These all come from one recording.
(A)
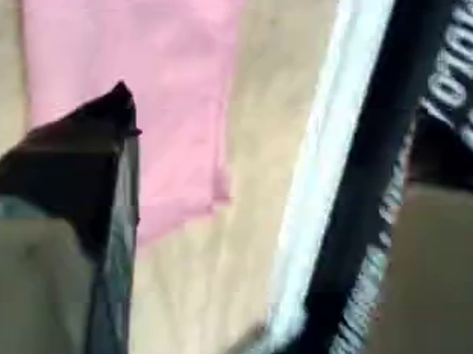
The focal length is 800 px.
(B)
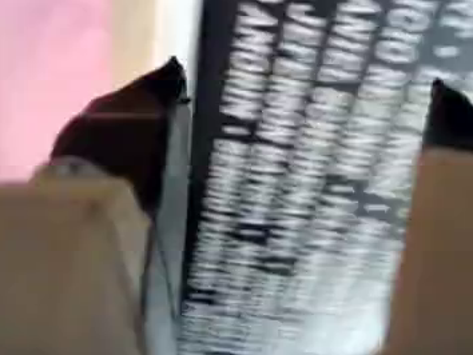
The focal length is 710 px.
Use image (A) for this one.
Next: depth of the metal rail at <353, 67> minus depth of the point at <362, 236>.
-185 mm

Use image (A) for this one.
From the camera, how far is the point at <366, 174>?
772 mm

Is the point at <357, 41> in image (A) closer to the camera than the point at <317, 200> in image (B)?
yes

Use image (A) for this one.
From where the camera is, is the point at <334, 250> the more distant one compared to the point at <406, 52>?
yes

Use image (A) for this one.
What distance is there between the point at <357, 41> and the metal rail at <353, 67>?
26 mm

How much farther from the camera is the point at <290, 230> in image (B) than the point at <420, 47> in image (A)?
217 mm

